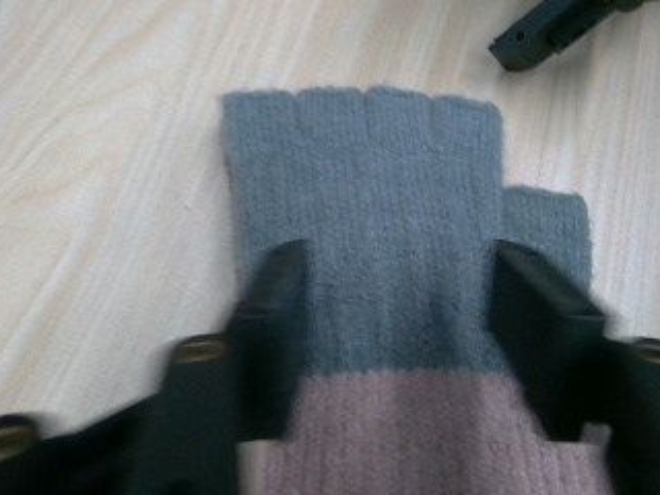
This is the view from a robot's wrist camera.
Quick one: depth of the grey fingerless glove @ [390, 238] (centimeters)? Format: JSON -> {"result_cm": 13.2}
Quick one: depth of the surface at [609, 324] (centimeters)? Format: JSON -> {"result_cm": 6.7}
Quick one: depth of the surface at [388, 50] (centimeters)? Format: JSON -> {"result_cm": 18.3}
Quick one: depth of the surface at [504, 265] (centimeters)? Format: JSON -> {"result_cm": 8.8}
